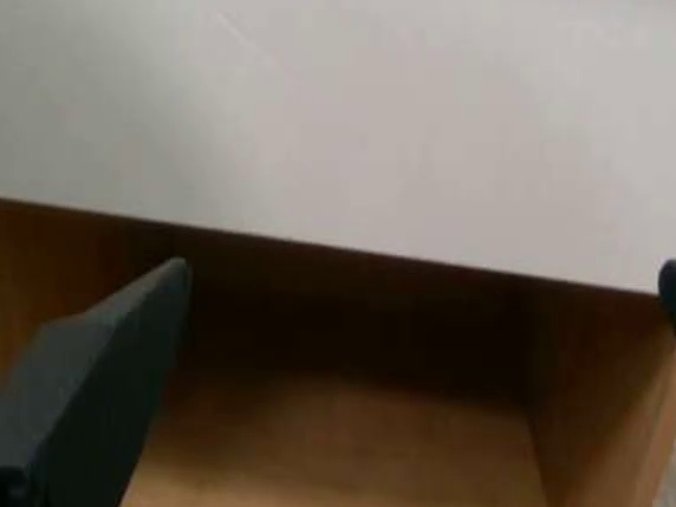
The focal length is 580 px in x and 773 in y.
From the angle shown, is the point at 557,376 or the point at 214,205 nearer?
the point at 214,205

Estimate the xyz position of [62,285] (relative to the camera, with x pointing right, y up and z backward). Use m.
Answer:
(-0.182, -0.016, -0.391)

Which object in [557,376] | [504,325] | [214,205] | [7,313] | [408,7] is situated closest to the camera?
[408,7]

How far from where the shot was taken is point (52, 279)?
378 millimetres

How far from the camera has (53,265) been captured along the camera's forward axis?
37.9 centimetres

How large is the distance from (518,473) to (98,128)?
0.38 meters

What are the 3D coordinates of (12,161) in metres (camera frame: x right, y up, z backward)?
(-0.147, 0.031, -0.269)

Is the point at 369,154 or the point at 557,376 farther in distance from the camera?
the point at 557,376

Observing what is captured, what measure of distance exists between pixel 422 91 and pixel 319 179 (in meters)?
0.05

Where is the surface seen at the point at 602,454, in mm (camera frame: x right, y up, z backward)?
(174, -99, -368)

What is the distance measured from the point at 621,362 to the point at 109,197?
0.986 ft

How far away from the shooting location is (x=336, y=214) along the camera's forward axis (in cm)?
26.5

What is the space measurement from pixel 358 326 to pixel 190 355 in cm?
16.8

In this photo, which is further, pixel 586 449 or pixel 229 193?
pixel 586 449

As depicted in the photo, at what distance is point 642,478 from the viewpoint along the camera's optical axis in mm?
318

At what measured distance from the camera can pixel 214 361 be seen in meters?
0.55

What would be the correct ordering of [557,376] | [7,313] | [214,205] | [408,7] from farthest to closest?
[557,376], [7,313], [214,205], [408,7]

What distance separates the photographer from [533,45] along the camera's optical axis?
9.04 inches

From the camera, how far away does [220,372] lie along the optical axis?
53.7 cm

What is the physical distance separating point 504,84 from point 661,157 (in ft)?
0.25

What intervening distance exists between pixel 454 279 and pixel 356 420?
0.18 m

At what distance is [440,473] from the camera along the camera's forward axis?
0.47 meters

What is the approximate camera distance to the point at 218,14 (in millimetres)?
236
